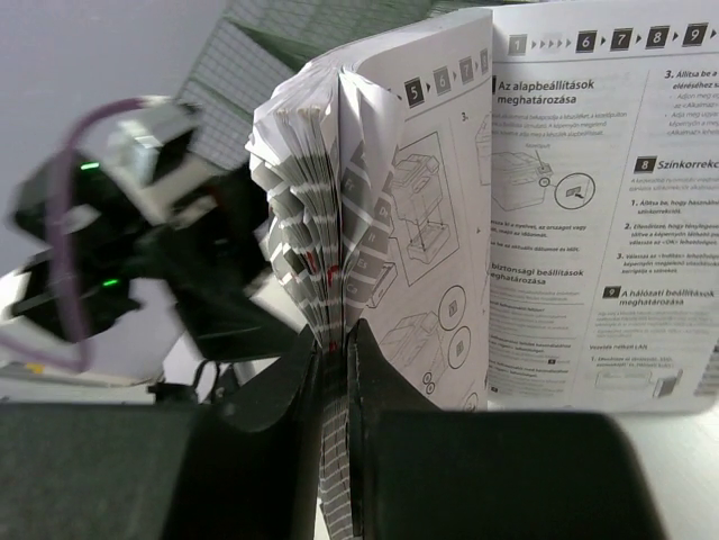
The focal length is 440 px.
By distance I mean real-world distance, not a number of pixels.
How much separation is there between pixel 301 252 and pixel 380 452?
3.07 inches

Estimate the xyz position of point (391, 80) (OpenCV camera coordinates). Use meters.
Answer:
(0.011, -0.066, 0.149)

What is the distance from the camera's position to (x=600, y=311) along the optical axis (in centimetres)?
26.6

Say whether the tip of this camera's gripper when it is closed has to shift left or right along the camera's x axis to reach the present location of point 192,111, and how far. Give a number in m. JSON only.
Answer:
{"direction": "left", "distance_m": 0.102}

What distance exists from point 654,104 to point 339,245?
0.19 meters

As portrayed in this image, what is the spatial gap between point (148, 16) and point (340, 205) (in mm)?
626

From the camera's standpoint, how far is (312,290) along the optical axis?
11.2cm

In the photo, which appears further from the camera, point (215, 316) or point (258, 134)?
point (215, 316)

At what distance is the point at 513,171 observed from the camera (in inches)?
8.94

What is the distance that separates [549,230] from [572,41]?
93 millimetres

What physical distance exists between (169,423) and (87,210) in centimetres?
32.4

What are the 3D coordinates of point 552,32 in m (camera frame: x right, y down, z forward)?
(0.088, -0.112, 0.200)

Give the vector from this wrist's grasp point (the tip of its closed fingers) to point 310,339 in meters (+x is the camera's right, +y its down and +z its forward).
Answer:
(-0.007, 0.000, -0.030)

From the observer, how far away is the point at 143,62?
602 mm

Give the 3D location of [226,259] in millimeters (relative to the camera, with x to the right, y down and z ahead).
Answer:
(-98, -13, 323)

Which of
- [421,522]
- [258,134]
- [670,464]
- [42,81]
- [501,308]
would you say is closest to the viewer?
[421,522]

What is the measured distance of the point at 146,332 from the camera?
87.6cm

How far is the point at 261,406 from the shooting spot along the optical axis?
0.07 metres

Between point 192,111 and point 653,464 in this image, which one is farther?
point 653,464

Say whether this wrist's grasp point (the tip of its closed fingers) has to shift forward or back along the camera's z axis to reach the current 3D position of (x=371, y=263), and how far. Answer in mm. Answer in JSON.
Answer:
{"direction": "back", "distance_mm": 28}

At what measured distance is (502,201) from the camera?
234 mm

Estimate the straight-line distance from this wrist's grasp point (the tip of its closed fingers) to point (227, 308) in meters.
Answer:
0.16

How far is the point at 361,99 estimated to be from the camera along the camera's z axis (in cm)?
11.1

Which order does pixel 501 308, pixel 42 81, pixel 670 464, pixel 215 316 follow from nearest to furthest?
pixel 501 308
pixel 215 316
pixel 670 464
pixel 42 81

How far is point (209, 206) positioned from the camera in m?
0.31

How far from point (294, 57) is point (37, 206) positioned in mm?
461

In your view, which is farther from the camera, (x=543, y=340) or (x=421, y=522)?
(x=543, y=340)
